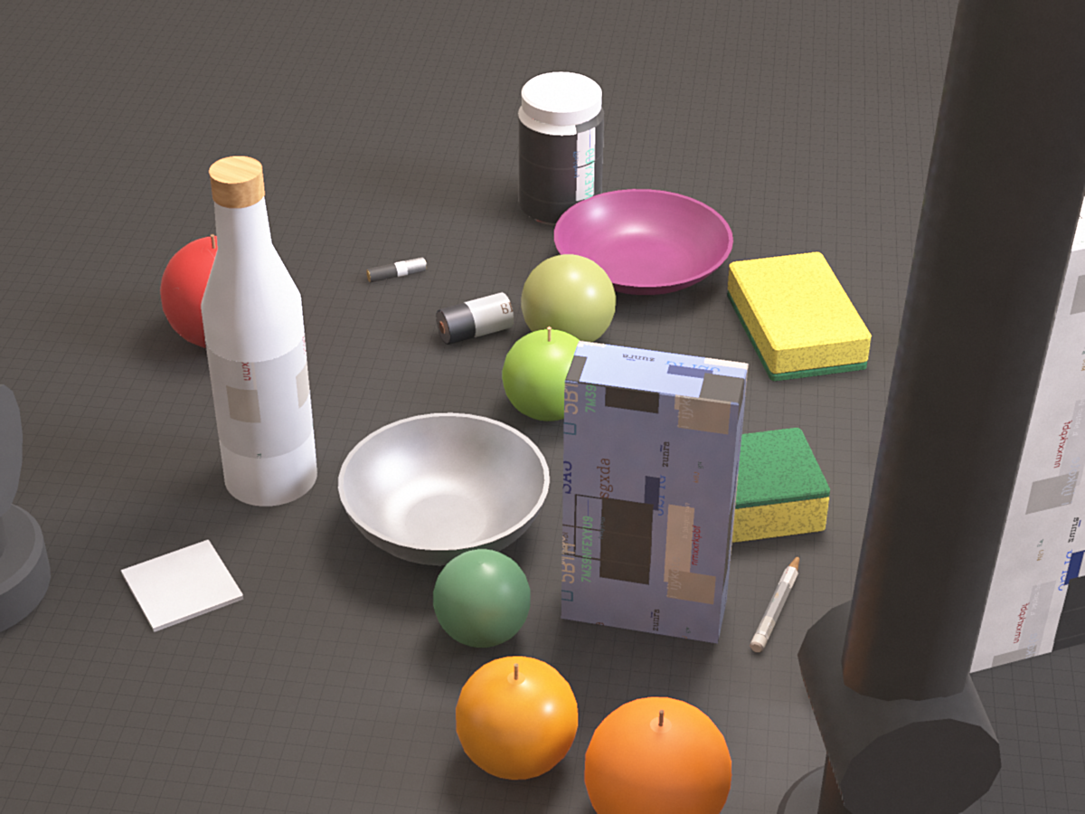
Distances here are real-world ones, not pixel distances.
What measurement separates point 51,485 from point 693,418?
0.453 m

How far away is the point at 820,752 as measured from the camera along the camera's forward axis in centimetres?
101.0

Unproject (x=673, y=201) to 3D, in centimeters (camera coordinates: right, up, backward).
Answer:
(10.1, 15.9, -141.4)

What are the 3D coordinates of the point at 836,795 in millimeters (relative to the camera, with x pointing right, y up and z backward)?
(143, -188, -886)

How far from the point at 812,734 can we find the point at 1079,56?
0.497 metres

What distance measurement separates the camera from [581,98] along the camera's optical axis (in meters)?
1.378

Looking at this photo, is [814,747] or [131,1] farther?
[131,1]

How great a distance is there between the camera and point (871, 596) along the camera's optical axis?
2.640 ft

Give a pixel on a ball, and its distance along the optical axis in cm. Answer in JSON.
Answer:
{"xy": [482, 598], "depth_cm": 103.5}

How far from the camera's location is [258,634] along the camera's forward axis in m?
1.079

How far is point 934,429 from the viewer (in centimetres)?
73.2

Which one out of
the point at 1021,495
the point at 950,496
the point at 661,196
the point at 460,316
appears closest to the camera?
the point at 950,496

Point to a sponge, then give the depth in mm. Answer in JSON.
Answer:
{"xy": [797, 317], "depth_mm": 1284}

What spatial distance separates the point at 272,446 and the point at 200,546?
0.077 meters

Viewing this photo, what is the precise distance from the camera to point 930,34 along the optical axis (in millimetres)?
1692

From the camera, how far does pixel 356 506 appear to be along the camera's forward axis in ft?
3.729

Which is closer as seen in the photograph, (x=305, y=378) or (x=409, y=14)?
(x=305, y=378)

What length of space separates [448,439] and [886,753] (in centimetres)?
44.2

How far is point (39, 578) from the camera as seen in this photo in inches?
42.84
